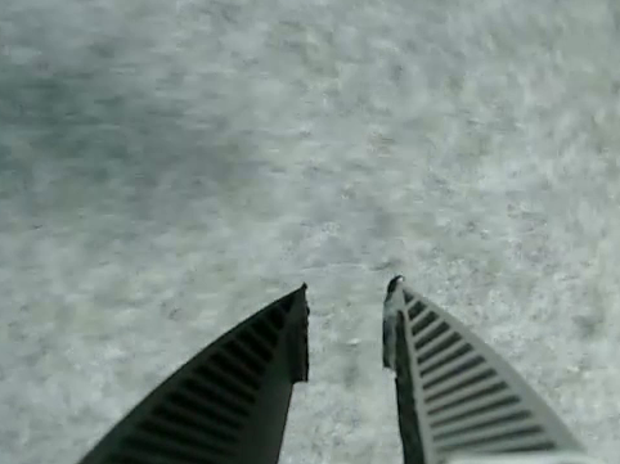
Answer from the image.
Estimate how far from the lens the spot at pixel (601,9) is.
The camera is 14.7 cm from the spot at pixel (601,9).

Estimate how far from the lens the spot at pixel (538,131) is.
The camera is 15.7 cm from the spot at pixel (538,131).

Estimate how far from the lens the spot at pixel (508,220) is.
The camera is 16.5 cm from the spot at pixel (508,220).

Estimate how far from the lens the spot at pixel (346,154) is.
The camera is 16.5 cm from the spot at pixel (346,154).

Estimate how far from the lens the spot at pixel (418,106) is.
The camera is 15.9 cm from the spot at pixel (418,106).

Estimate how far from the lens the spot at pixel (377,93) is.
The camera is 15.9 cm from the spot at pixel (377,93).

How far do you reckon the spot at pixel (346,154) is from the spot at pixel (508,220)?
~5.1 cm

